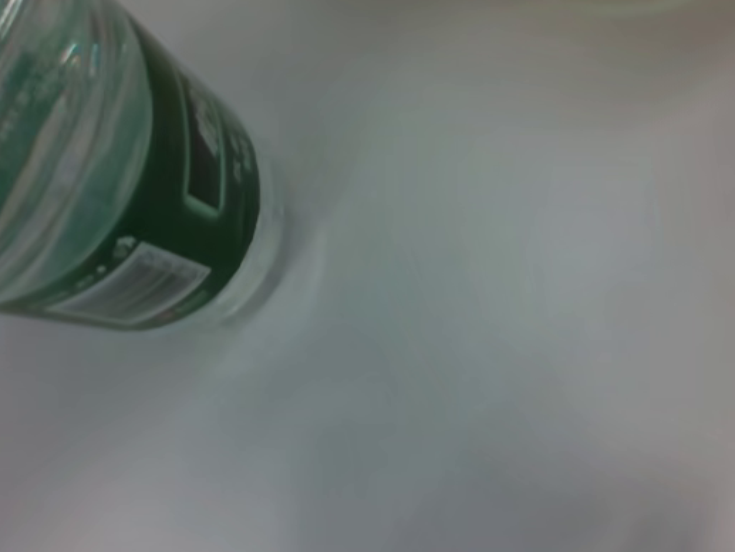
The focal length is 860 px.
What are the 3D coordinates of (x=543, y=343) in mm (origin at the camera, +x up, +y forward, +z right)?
(-16, 201, 41)

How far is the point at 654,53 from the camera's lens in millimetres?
206

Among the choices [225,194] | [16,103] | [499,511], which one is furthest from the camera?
[499,511]

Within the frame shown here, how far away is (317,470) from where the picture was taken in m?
0.207

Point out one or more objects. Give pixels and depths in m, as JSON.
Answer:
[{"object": "bottle", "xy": [80, 167], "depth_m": 0.125}]

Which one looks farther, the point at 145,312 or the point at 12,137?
the point at 145,312

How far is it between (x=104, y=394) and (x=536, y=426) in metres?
0.108

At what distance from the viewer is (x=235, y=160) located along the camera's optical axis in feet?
0.578

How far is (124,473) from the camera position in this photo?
0.709ft

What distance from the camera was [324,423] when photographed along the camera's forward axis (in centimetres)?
20.8

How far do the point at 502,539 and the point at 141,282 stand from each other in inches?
3.97

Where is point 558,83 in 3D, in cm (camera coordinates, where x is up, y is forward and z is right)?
(4.7, 20.9, 4.6)

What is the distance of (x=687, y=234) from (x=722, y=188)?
1.3 centimetres

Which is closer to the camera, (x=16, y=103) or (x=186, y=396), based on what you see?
(x=16, y=103)

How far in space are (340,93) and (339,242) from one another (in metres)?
0.039

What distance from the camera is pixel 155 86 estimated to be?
0.464ft

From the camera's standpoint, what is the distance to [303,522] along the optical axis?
20.5 centimetres

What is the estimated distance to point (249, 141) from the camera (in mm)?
190
